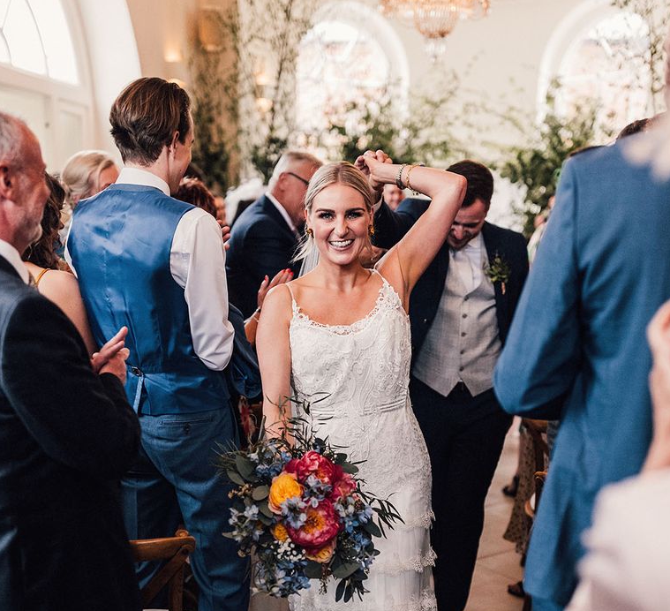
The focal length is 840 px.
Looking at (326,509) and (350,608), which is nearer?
(326,509)

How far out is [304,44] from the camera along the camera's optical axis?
36.9 feet

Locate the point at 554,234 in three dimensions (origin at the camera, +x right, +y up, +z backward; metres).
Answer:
(0.38, 0.12, -1.46)

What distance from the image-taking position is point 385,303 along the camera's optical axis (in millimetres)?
2674

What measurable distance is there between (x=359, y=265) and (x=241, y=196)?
3956mm

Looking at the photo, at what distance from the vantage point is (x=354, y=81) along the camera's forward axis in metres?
12.7

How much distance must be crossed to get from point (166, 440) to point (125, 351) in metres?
0.75

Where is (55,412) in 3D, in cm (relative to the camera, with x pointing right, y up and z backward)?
(-50, -19, -151)

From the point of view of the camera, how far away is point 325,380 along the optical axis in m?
2.59

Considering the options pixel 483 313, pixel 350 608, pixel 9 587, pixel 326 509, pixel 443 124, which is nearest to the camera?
pixel 9 587

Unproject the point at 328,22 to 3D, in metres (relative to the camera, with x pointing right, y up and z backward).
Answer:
(-0.09, 4.17, -12.40)

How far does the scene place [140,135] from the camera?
260cm

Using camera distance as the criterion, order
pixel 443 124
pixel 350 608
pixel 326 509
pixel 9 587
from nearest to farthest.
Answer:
pixel 9 587 < pixel 326 509 < pixel 350 608 < pixel 443 124

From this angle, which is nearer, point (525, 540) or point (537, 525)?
point (537, 525)

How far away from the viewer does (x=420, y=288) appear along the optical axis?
3.39 meters

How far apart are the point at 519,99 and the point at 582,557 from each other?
11.2 metres

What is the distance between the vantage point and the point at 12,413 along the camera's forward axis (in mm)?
1503

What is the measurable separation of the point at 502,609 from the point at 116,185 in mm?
2565

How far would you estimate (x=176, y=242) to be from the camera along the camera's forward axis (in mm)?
2508

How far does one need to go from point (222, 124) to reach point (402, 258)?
6.25 meters

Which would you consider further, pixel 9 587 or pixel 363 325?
pixel 363 325

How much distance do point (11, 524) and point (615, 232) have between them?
3.88ft

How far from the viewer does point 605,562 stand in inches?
33.7
